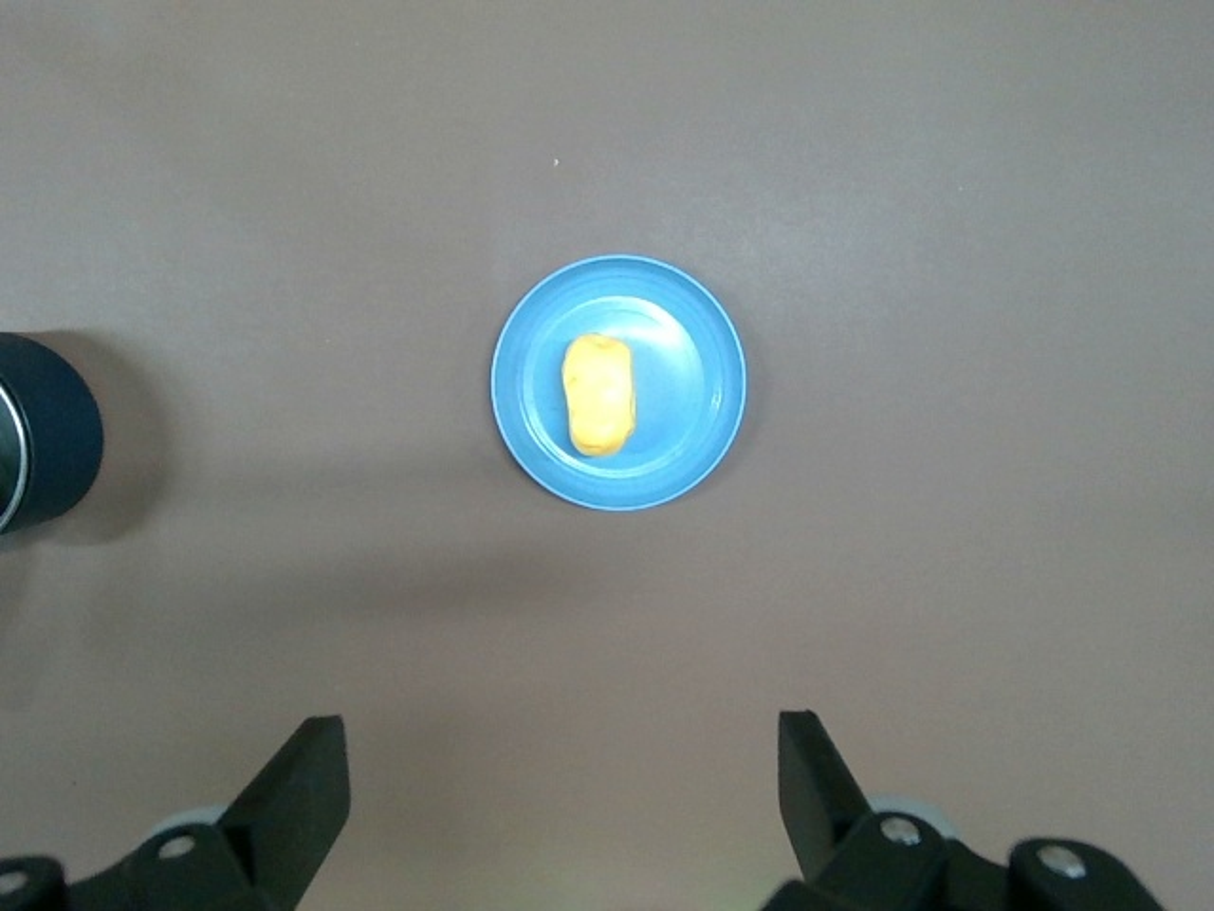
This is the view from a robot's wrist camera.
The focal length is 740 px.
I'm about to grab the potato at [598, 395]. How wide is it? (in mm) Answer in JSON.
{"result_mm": 52}
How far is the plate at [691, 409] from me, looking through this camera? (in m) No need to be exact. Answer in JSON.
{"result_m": 0.59}
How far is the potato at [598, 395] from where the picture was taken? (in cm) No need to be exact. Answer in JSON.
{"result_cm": 54}
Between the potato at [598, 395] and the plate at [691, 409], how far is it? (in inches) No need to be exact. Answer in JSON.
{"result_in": 3}
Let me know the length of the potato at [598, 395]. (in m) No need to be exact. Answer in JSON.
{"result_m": 0.09}
